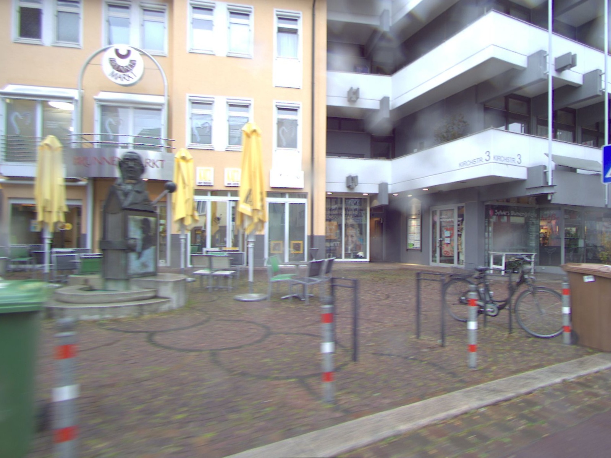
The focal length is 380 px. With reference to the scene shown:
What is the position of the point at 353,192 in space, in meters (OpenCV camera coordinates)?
(2.23, -1.58, 17.11)

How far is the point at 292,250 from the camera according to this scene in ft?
49.6

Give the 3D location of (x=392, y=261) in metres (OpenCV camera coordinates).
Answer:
(3.91, 1.40, 16.69)

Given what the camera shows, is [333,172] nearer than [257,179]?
No

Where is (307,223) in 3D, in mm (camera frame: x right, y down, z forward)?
(96, -217, 15010)

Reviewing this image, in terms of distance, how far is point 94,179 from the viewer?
14.3 metres

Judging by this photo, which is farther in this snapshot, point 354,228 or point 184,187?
point 354,228

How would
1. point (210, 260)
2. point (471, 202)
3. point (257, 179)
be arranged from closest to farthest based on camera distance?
1. point (257, 179)
2. point (210, 260)
3. point (471, 202)

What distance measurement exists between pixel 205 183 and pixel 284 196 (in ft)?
9.91

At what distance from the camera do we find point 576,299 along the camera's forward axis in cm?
495

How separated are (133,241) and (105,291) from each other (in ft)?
3.65

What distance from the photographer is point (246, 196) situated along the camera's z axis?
7619 mm

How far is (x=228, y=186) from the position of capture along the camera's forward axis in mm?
14521

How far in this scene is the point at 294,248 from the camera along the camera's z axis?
593 inches

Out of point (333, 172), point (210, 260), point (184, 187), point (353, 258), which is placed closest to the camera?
point (210, 260)

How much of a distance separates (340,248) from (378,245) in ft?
15.0

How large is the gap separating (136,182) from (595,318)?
757 cm

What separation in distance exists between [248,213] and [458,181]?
880 centimetres

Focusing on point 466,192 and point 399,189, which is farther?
point 399,189

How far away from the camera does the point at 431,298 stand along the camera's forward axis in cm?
796

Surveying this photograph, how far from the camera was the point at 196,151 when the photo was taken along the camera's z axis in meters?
14.4

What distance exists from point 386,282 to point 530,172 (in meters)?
6.18

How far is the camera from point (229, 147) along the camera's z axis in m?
14.6
